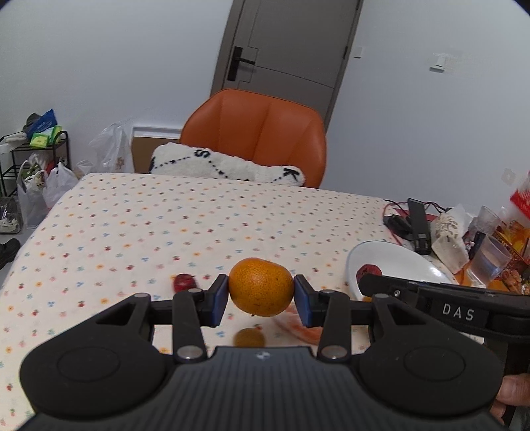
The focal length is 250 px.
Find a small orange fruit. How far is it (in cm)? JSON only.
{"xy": [260, 286], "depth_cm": 13.5}
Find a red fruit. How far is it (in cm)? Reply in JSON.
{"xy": [185, 281], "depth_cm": 22.7}
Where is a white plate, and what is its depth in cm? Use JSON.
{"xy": [394, 261], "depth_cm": 33.3}
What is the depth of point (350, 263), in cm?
28.1
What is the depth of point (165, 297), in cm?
22.6
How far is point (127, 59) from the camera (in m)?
1.129
